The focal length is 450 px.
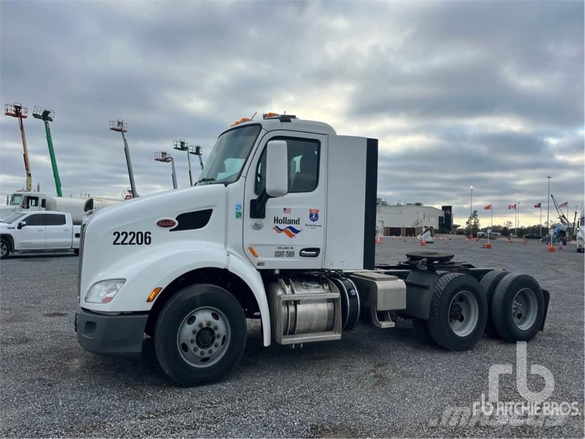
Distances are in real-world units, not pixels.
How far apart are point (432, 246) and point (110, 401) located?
108ft

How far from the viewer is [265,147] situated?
555 centimetres

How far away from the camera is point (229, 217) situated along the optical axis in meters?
5.37

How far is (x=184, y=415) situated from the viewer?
426 cm

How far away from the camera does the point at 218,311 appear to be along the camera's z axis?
5.09 metres

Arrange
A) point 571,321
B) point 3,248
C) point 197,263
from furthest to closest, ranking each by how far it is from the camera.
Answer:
1. point 3,248
2. point 571,321
3. point 197,263

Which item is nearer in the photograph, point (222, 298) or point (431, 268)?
point (222, 298)

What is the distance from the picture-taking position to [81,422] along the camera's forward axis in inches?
160

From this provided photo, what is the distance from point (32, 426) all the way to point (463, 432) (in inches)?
149

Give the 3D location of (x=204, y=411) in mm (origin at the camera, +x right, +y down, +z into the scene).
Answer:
(-847, 1851, 4367)

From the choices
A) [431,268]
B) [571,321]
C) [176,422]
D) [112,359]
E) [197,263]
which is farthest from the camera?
[571,321]

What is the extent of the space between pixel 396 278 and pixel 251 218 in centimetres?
245

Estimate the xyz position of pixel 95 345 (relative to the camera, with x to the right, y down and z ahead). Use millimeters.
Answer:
(-2039, 1305, 4684)

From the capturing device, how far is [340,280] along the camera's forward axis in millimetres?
6168

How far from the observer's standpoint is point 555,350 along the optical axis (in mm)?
6711

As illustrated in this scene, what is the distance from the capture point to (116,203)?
5504 mm

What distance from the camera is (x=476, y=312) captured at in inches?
266

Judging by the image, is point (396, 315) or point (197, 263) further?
point (396, 315)

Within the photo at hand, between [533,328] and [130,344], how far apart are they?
6.11m

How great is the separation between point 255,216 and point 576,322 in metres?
7.01

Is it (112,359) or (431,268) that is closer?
(112,359)

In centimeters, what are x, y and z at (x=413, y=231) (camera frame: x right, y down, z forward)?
(2011, 204, 7525)

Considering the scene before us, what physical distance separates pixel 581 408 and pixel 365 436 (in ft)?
7.85
